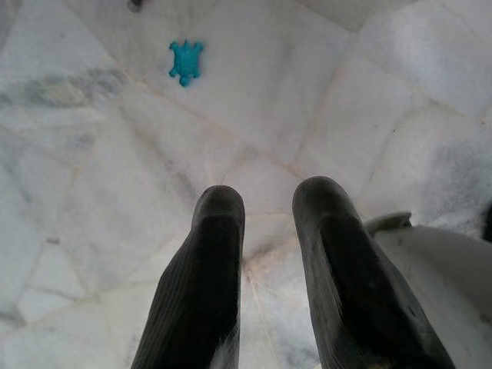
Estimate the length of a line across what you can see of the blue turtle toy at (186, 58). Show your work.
True span ~ 9.0 cm
Edge pixels: (186, 41), (186, 86)
Span in pixels = 86 - 41 = 45 px
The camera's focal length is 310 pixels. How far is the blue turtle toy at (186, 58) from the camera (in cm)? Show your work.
Distance = focal length * true span / span in pixels = 310 * 9.0 / 45 = 62.0 cm
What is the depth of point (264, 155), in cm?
63.3
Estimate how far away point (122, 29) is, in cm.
66.8
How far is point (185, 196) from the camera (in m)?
0.667
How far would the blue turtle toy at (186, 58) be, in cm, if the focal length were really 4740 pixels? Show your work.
Distance = focal length * true span / span in pixels = 4740 * 9.0 / 45 = 948.0 cm
